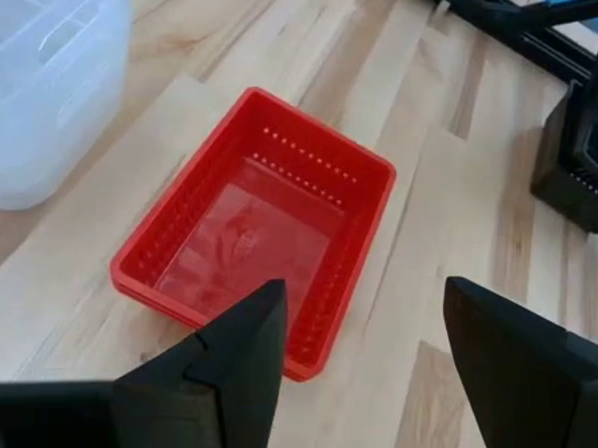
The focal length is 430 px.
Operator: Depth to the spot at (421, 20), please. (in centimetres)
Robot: The spot at (421, 20) sits about 51.8 cm away.
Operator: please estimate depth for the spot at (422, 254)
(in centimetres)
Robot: I'd say 35.7 cm.
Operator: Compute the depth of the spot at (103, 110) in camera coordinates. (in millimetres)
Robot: It's about 301 mm away.
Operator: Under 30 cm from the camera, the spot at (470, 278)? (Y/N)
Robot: N
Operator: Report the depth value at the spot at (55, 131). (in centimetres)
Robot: Roughly 25.0 cm from the viewpoint.
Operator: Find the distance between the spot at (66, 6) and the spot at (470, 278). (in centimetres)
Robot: It's about 33.2 cm.
